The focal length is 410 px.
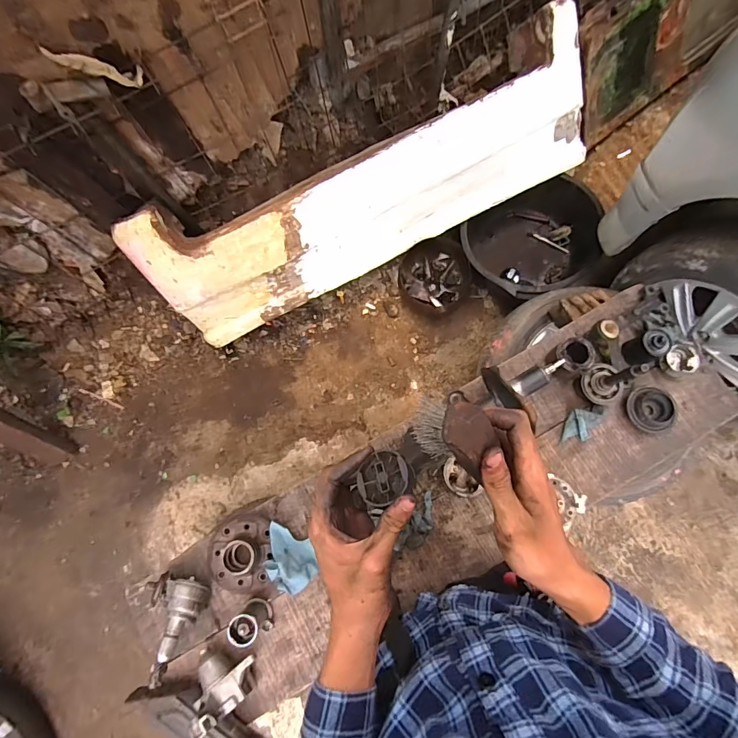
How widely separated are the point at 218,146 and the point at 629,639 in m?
1.328

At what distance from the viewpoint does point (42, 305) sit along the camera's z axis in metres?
1.293

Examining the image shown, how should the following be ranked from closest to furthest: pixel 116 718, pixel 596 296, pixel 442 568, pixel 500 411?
pixel 500 411
pixel 442 568
pixel 596 296
pixel 116 718

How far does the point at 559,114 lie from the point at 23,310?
1.697 m

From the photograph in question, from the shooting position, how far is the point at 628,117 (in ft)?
5.067

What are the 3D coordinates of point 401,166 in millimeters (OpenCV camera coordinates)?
(93, -557, 1182)

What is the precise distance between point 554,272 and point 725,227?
0.469 m

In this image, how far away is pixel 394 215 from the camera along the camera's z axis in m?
1.265

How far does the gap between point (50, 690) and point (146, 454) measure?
688mm

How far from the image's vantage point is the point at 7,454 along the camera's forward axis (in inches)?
54.21

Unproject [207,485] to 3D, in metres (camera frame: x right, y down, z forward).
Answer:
(-0.518, 0.378, 1.334)

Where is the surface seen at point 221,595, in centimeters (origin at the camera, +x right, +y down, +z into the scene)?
(-28.4, 44.4, 79.1)

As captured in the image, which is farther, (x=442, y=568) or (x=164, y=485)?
(x=164, y=485)

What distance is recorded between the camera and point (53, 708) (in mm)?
1142

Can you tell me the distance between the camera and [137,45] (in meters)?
0.864

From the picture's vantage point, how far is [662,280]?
3.611 ft

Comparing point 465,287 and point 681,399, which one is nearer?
point 681,399

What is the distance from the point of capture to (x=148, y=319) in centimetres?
143.0

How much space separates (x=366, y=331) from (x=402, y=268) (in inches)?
9.91

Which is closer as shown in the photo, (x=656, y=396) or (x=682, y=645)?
(x=682, y=645)

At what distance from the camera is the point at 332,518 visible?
33.2cm

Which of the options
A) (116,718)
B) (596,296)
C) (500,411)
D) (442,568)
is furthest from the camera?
(116,718)

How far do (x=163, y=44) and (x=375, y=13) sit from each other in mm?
607
